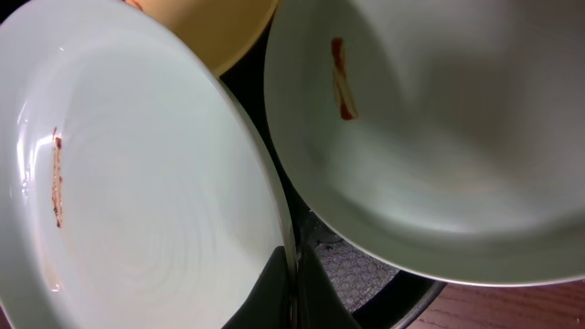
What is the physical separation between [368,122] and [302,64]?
51 mm

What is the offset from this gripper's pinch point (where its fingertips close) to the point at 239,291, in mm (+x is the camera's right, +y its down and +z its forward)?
(-19, 14, 17)

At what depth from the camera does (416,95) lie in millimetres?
154

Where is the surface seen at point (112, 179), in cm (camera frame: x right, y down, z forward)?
(-7.8, 0.7, 12.9)

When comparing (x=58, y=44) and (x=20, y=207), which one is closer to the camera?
(x=58, y=44)

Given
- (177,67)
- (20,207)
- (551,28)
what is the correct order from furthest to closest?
(20,207) → (551,28) → (177,67)

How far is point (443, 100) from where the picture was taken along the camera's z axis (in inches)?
5.86

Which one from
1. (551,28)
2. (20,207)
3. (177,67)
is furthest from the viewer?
(20,207)

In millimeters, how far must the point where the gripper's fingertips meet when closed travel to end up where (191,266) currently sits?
47

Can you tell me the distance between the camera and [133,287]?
0.438 feet

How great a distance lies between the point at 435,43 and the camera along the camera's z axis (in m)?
0.147

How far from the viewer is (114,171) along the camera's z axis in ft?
0.421

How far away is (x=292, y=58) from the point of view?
0.557 feet

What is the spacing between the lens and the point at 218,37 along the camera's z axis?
19.4 centimetres

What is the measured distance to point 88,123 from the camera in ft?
0.423

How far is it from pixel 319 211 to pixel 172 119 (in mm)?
92

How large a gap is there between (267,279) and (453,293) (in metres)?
0.141

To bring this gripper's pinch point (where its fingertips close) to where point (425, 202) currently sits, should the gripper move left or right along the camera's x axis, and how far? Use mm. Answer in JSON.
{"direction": "right", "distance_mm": 72}

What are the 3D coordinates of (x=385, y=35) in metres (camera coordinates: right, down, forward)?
(0.050, -0.067, 0.155)

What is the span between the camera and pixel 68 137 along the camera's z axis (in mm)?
135

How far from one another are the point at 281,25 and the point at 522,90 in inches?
4.82

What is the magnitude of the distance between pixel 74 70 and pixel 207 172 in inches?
3.00

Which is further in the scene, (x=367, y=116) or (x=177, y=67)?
(x=367, y=116)

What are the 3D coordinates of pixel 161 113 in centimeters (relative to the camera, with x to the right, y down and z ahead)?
(-4.9, -1.9, 11.2)

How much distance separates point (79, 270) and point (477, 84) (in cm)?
21.3

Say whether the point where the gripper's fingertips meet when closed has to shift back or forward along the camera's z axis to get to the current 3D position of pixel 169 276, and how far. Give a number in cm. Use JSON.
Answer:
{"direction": "forward", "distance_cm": 3.0}
